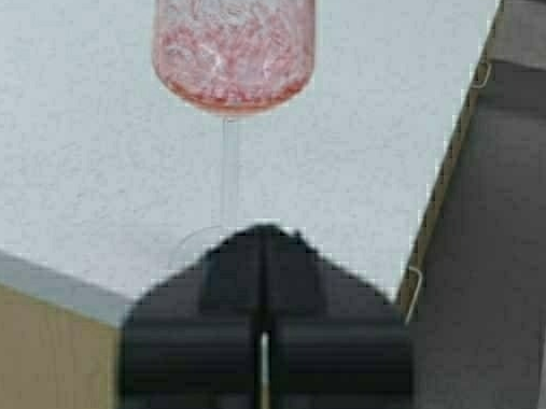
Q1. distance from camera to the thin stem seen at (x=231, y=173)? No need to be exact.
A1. ~40cm

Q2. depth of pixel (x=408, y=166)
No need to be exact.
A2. ~53cm

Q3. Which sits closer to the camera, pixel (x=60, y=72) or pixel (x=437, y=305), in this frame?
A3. pixel (x=60, y=72)

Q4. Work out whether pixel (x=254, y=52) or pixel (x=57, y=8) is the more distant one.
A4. pixel (x=57, y=8)

